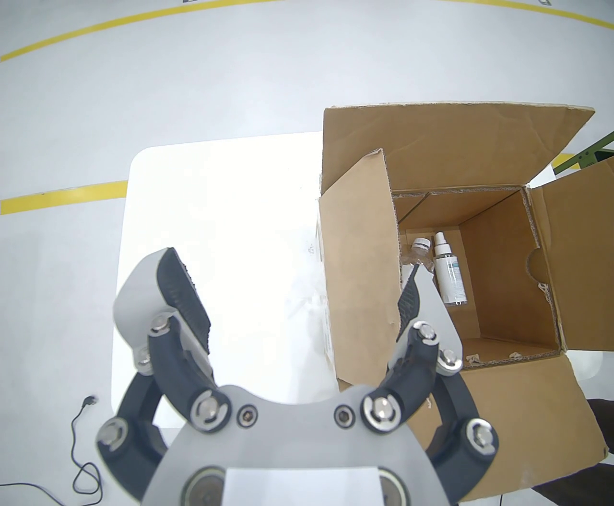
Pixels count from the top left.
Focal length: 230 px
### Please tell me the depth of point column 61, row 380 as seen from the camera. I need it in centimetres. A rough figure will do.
About 96 cm

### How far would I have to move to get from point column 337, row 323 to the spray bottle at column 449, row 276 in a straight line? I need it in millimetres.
About 279 mm

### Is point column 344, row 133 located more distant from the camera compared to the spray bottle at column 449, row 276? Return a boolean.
False

